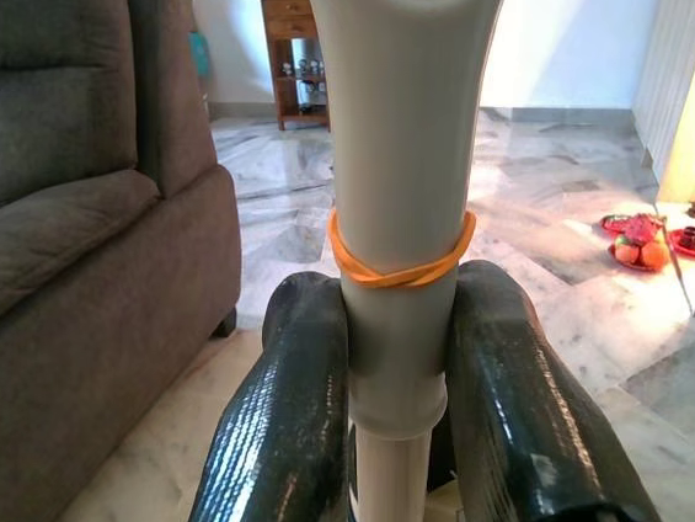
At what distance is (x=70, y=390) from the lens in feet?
2.669

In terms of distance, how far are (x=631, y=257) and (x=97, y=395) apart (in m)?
1.396

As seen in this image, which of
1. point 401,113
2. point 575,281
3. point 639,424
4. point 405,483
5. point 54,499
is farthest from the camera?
point 575,281

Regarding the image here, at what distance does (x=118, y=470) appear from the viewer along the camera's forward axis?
1011mm

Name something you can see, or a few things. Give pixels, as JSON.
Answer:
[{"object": "orange rubber band", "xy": [389, 278]}]

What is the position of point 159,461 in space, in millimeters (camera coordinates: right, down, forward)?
(-382, 407, 1023)

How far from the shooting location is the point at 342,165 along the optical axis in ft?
0.246

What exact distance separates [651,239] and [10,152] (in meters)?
1.553

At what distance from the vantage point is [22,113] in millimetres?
862

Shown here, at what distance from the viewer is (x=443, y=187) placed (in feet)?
0.240

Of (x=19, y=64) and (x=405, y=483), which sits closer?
(x=405, y=483)

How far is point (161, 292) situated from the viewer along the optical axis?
962mm

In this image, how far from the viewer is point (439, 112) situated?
0.064 meters

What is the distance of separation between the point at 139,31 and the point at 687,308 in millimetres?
1419

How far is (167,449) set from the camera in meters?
1.046

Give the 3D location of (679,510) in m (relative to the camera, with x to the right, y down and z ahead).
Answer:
(0.575, 0.431, 0.848)

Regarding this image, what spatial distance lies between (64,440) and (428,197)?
3.025ft

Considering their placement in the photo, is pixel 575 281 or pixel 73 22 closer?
pixel 73 22
